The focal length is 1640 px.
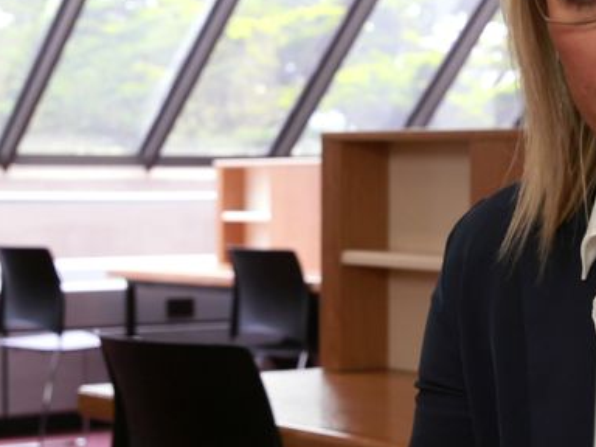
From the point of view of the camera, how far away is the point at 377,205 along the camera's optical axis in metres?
4.15

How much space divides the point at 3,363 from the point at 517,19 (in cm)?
638

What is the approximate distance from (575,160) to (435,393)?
0.78 feet

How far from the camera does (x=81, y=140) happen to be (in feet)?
30.2

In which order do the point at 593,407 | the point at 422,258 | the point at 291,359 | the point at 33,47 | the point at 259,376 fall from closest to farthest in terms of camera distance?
the point at 593,407, the point at 259,376, the point at 422,258, the point at 291,359, the point at 33,47

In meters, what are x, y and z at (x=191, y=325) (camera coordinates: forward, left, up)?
(8.35, 0.54, -0.51)

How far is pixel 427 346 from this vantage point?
1473mm

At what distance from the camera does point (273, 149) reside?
9.83 m

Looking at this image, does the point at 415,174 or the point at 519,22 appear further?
the point at 415,174

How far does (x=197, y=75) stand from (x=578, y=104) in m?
8.00

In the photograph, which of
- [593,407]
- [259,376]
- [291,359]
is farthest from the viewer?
[291,359]

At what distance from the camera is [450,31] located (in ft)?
32.5

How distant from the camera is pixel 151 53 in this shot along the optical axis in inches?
357

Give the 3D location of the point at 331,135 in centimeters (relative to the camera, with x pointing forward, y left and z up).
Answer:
(404, -8, 22)

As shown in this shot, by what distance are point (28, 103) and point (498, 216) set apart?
7566 mm

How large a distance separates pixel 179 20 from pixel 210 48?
0.27 meters

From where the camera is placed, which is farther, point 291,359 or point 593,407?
point 291,359

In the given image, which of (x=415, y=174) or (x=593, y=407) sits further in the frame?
(x=415, y=174)

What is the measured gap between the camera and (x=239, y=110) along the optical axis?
9577mm

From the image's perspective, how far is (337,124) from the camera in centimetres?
1005

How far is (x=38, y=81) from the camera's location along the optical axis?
8773 mm

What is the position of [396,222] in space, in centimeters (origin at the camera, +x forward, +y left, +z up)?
(417, -25, 0)

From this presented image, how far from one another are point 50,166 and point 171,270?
1.75 meters
